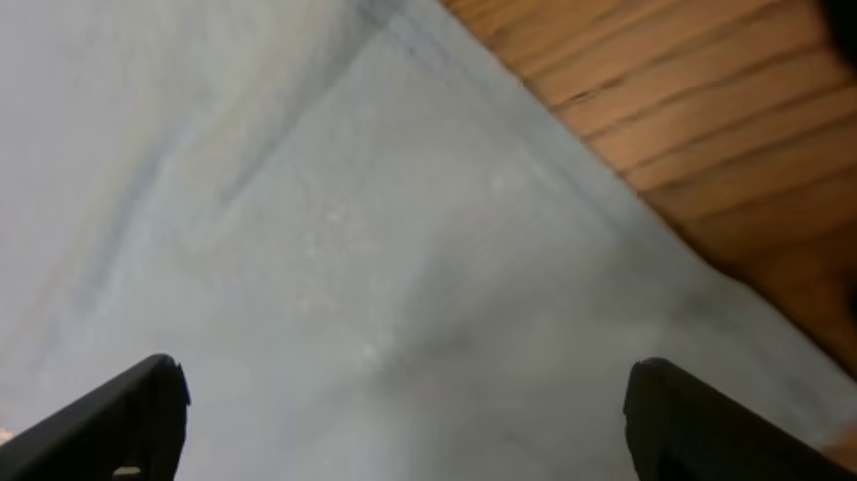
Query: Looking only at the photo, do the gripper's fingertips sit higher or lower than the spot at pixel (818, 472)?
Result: higher
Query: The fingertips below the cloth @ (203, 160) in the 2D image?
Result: yes
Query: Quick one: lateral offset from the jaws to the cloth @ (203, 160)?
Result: 0.074 meters left
